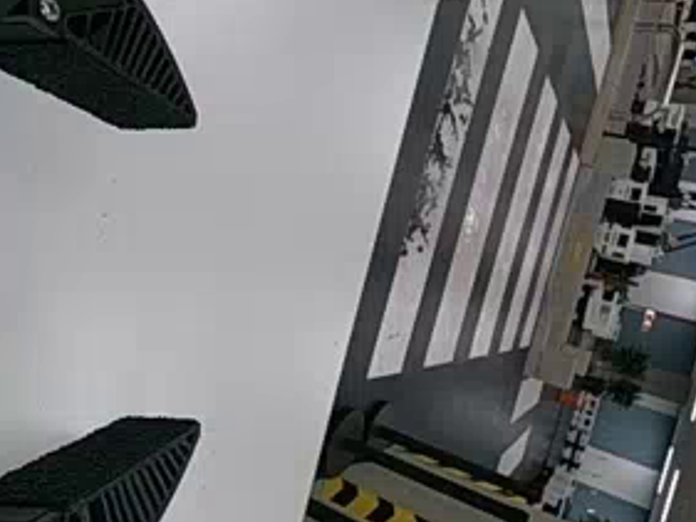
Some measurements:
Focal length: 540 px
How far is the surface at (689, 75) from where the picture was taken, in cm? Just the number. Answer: 1289.4
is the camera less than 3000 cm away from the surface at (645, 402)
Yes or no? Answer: Yes.
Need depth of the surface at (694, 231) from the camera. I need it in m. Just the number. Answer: 12.402
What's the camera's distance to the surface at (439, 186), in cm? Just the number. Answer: 276.8
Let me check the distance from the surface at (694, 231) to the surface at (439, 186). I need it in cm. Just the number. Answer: 1250.6
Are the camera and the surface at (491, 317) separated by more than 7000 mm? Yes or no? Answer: No.
